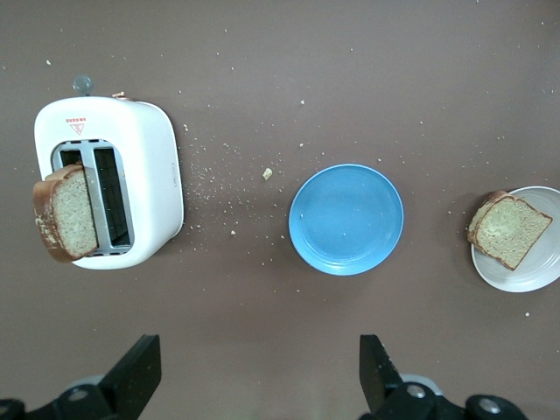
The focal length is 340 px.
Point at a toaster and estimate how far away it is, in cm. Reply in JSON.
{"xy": [121, 139], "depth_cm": 41.1}
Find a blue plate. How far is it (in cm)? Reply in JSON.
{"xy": [346, 214], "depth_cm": 59.6}
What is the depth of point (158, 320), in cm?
64.6
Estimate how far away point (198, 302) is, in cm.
63.8
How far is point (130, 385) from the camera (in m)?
0.12
